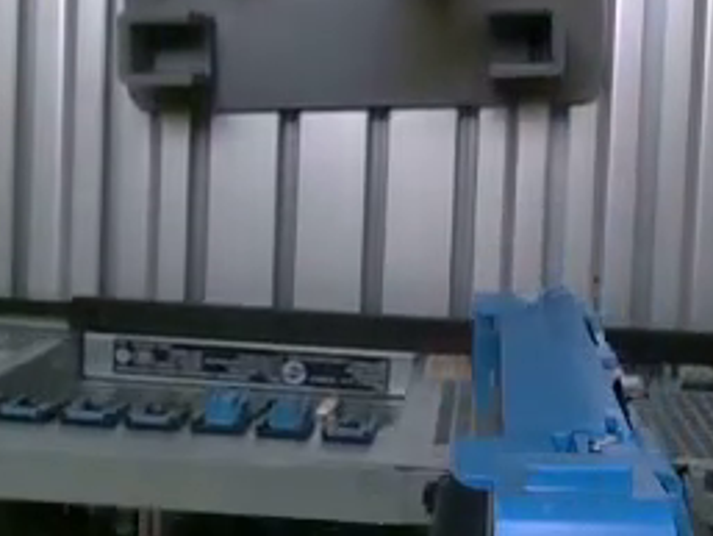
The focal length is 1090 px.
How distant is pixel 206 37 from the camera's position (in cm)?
46.1

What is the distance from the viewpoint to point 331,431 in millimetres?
341

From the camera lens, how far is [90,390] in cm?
45.8

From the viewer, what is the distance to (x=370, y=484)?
0.319 m

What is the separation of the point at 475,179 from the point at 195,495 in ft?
0.675

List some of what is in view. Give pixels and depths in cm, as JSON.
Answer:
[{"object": "blue bracket", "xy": [570, 470], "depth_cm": 11.4}]

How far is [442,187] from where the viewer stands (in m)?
0.476

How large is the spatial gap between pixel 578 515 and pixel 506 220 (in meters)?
0.374

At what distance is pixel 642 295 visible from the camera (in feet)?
1.547

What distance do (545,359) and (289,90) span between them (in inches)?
12.67

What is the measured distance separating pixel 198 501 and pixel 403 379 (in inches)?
6.18

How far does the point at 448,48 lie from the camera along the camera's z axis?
1.519 ft

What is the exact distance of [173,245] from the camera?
49.4 cm

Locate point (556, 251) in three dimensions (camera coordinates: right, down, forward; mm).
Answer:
(88, -8, 473)

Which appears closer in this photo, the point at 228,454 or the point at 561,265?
the point at 228,454

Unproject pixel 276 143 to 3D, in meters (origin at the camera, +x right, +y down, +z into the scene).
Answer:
(-0.034, -0.056, 0.483)

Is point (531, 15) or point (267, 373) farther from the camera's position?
point (267, 373)
